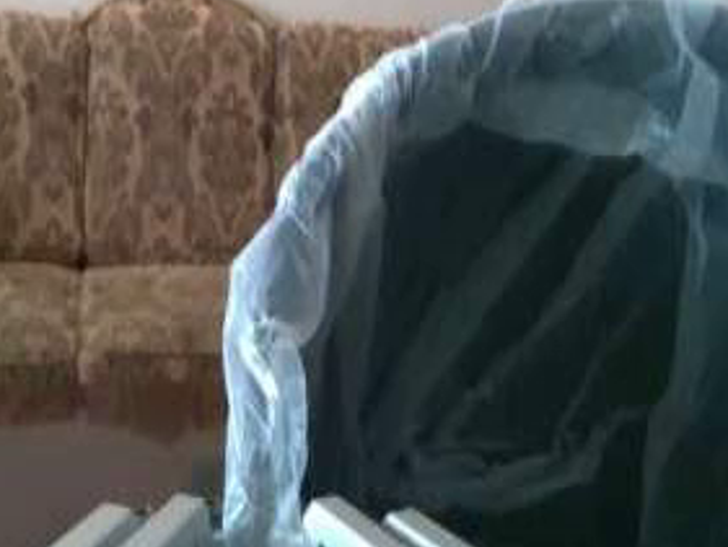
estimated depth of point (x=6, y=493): 101.2 cm.
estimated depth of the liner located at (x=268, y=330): 24.1 cm.
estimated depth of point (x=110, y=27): 228.4 cm.
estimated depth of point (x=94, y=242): 222.6 cm.
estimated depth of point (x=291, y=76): 242.3 cm.
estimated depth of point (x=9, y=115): 214.9 cm.
